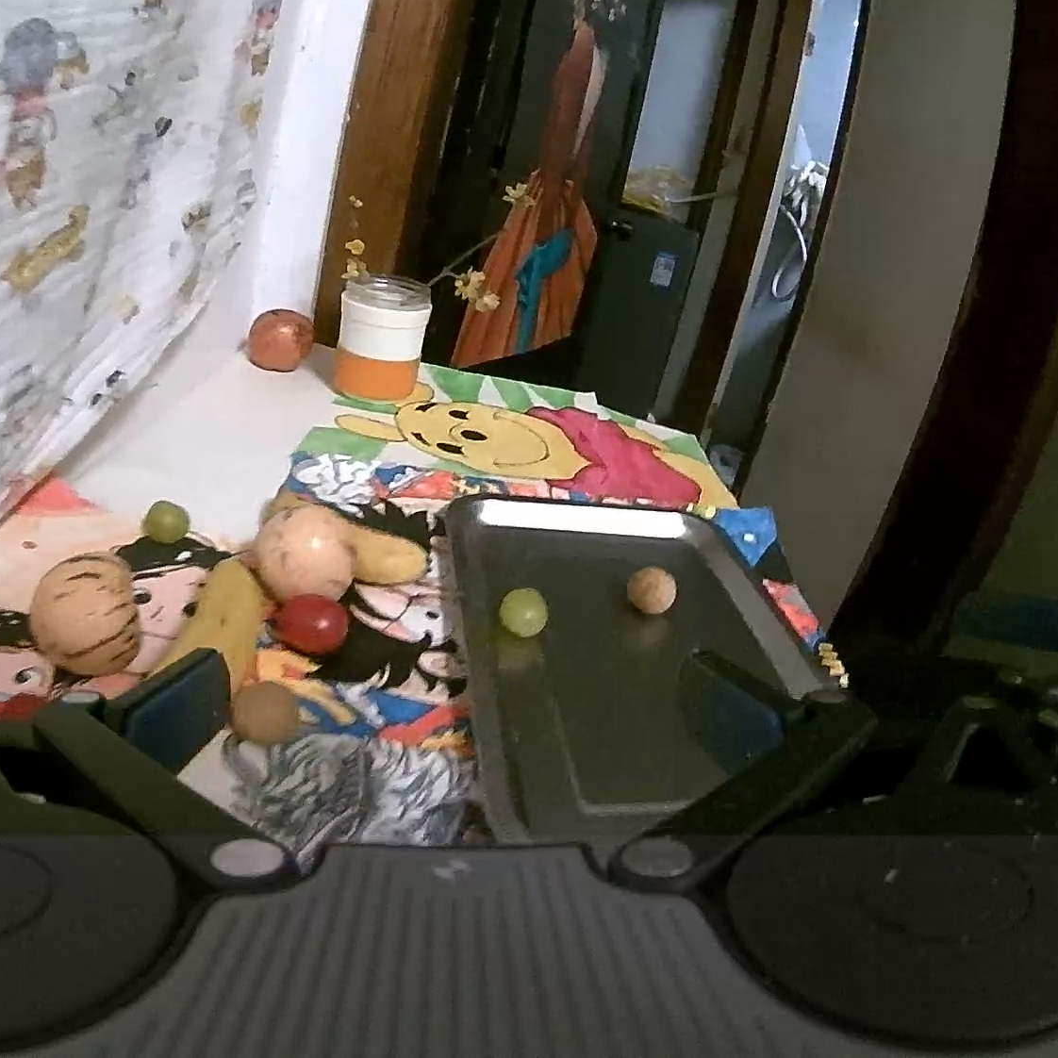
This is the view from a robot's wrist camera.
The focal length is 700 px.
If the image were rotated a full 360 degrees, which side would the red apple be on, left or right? left
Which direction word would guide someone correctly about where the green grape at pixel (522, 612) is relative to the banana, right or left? right
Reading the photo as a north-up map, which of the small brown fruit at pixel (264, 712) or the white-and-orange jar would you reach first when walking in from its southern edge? the small brown fruit
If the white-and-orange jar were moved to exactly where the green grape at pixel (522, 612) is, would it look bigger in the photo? yes
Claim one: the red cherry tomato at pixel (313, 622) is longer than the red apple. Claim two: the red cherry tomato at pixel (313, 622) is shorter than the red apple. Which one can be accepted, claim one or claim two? claim two
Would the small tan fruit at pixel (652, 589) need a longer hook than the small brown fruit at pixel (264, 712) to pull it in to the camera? yes
